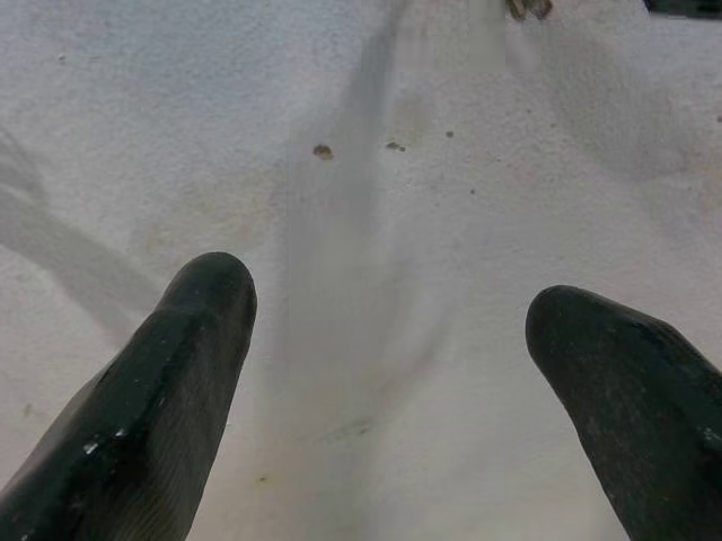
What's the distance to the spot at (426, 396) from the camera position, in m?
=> Roughly 0.299 meters from the viewpoint.
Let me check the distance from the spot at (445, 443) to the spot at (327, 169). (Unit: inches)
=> Approximately 8.6 inches.
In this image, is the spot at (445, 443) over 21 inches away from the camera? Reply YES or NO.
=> NO
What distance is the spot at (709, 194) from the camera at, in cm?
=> Roughly 26.0 centimeters.
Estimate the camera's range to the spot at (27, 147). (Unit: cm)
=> I'd say 18.6 centimeters.
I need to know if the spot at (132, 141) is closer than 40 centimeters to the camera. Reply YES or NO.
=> YES
